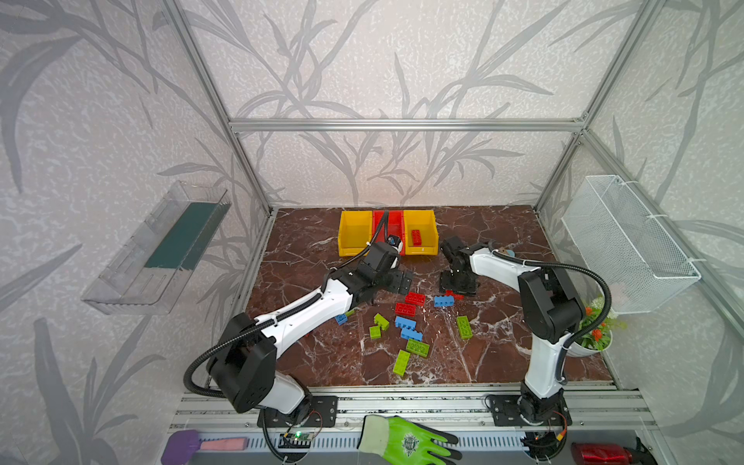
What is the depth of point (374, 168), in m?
1.127
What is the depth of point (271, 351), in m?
0.419
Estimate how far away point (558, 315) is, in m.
0.519
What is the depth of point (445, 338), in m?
0.880
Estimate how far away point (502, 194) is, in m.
1.234
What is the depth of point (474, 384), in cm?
81.5
